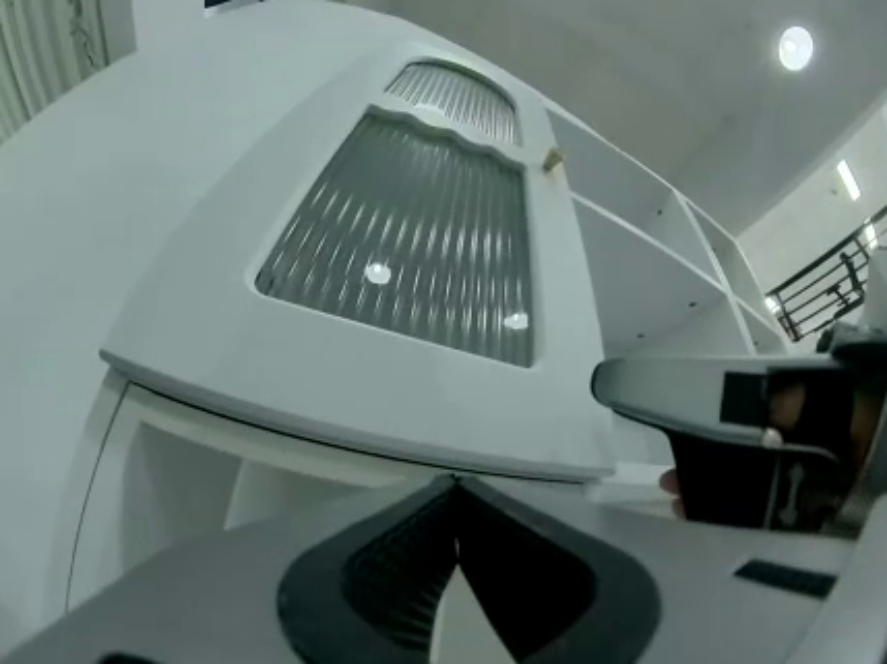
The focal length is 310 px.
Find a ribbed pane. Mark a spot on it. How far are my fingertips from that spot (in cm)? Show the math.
Where the fingertips would meet: pixel (473, 462), depth ~ 11.0 cm
Ribbed pane: pixel (406, 236), depth ~ 21.2 cm
Ahead = object depth - fingertip depth = 21.2 - 11.0 = 10.2 cm
Right of the fingertips ~ -4.0 cm
Down from the fingertips ~ -11.1 cm
Total distance = sqrt(ahead**2 + right**2 + down**2) = sqrt(10.2**2 + (-4.0)**2 + (-11.1)**2) = 15.6 cm
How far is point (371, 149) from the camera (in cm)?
24.6
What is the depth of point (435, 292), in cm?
19.7
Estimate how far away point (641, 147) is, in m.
3.204
